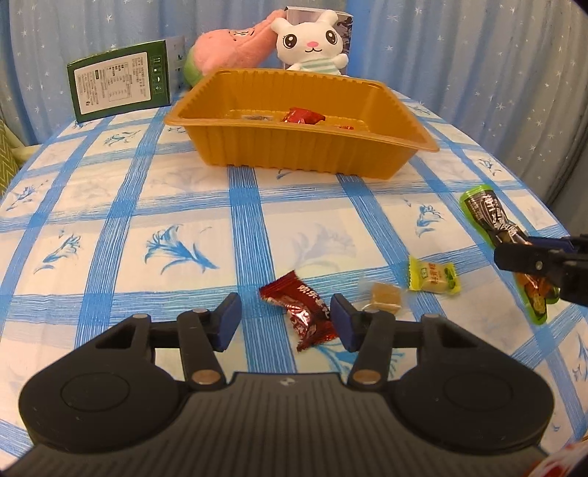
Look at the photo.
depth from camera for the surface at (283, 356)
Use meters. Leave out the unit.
0.152
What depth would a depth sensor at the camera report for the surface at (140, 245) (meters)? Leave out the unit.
0.202
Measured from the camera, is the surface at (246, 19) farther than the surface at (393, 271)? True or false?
true
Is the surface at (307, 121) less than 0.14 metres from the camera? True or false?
false
